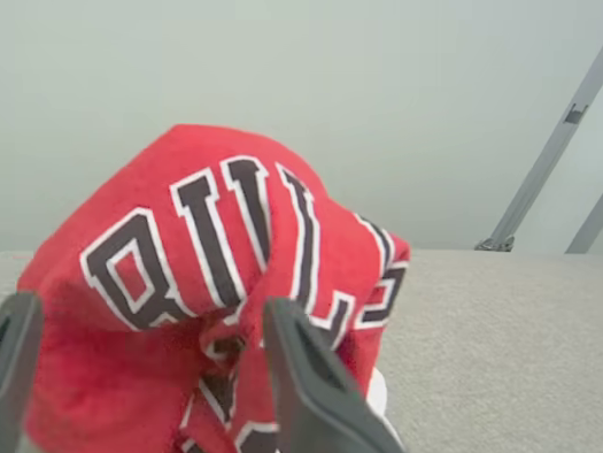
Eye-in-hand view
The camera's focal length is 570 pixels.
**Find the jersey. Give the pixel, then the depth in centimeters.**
(209, 331), 16.6 centimetres

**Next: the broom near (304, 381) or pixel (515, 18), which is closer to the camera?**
I can't see the broom here.

